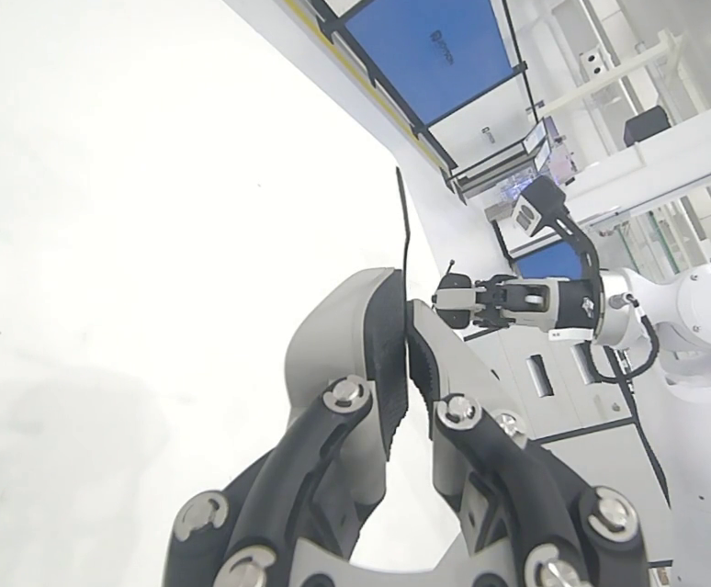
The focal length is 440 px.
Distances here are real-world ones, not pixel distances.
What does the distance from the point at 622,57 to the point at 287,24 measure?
354.6 cm

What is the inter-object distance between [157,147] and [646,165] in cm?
392.0

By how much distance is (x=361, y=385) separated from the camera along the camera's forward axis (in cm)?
9.4

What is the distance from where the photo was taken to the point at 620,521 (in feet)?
0.212

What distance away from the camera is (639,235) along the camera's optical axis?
4.112 meters

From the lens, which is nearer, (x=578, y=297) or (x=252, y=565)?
(x=252, y=565)

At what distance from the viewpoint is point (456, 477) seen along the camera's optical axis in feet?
0.290

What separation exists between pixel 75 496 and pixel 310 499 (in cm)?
15.3

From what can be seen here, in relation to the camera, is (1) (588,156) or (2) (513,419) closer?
(2) (513,419)

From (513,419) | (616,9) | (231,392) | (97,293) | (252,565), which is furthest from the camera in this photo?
(616,9)

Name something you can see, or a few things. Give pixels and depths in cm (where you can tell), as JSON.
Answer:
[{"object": "white table", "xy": [53, 156], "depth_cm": 22.9}, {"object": "black zip tie", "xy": [403, 220]}]

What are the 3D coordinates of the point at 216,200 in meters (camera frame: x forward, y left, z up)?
(0.320, 0.100, 0.068)

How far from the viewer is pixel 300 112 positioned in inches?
19.43

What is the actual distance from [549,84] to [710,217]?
2064mm

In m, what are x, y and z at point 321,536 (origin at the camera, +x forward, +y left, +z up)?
(0.078, 0.006, -0.045)

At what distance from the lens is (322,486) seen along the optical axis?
81 millimetres

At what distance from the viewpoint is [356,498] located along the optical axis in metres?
0.096

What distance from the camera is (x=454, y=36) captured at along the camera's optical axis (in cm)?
269.7
